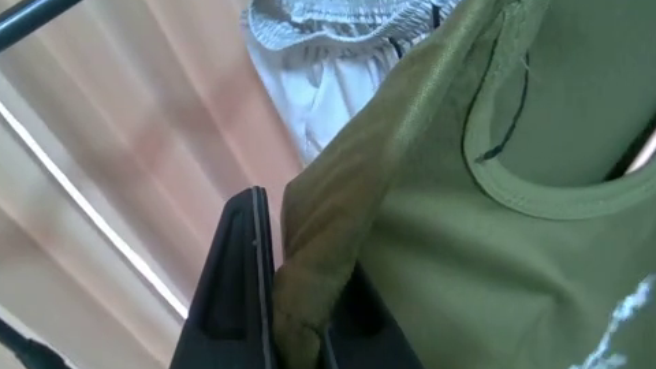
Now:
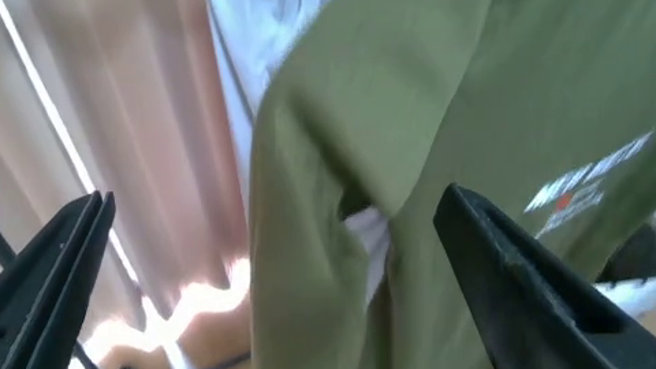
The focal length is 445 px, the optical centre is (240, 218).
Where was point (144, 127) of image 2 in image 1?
[203, 227]
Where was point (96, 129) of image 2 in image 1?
[159, 242]
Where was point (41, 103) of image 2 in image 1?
[105, 235]
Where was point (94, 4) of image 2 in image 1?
[130, 137]
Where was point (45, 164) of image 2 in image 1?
[122, 286]
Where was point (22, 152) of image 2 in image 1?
[100, 280]
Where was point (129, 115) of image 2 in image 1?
[186, 221]
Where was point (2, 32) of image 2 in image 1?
[57, 187]
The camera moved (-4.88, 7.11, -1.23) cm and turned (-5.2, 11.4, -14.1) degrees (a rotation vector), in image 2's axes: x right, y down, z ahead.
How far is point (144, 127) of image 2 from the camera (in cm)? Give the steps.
Same point in image 1: (203, 227)
Lens distortion: small
Corrected for the turn = (203, 227) rotated by (5.2, -11.4, 14.1) degrees = (116, 166)
Disparity in y = 166 − 127 = 39 px
Pixels from centre = 166 − 218 = -52 px
Depth = (focal length × move down − pixels from centre × move ahead) / disparity = (445 × 7.11 − (-52) × (-1.23)) / 39 = (3163.95 − 63.96) / 39 = 3099.99 / 39 = 79.5 cm
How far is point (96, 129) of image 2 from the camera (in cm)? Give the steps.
Same point in image 1: (159, 242)
Lens distortion: small
Corrected for the turn = (159, 242) rotated by (5.2, -11.4, 14.1) degrees = (65, 169)
Disparity in y = 169 − 129 = 40 px
Pixels from centre = 169 − 218 = -49 px
Depth = (focal length × move down − pixels from centre × move ahead) / disparity = (445 × 7.11 − (-49) × (-1.23)) / 40 = (3163.95 − 60.27) / 40 = 3103.68 / 40 = 77.6 cm
